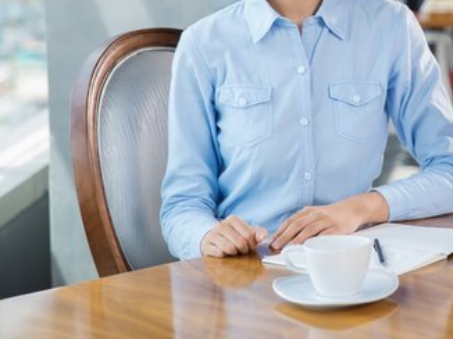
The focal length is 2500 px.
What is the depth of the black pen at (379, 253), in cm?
285.2
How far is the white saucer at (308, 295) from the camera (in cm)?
269.2
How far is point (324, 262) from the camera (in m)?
2.658
